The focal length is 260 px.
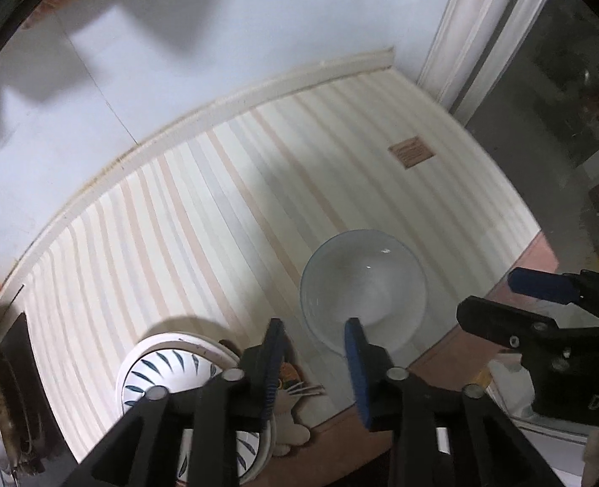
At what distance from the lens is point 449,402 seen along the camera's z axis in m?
0.06

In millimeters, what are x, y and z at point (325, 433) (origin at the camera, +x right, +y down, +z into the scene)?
(28, 219, 239)

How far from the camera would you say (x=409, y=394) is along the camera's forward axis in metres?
0.06

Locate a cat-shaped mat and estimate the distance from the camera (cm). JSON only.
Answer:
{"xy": [294, 376], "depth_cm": 26.4}

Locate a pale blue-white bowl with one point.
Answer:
(363,290)

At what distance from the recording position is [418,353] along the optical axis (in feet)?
0.88

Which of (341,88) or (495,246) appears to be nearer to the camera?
(495,246)

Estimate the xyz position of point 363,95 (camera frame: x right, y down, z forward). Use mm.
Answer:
(113, -272, 407)

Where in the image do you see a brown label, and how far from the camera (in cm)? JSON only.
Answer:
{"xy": [412, 151], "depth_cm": 36.4}

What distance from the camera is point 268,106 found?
394 mm

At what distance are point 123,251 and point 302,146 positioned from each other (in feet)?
1.01

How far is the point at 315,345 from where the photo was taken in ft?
0.91

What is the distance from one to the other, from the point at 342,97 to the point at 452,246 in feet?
1.01

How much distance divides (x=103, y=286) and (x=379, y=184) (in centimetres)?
42.9

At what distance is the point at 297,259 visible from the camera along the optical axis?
1.018 feet

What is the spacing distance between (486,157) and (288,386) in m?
0.49

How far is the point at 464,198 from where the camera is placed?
1.108 feet

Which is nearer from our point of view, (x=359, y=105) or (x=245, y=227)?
(x=245, y=227)

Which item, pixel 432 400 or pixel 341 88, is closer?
pixel 432 400

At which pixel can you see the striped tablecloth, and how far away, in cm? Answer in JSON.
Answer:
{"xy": [209, 224], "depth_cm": 32.6}

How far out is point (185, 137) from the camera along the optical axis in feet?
1.20
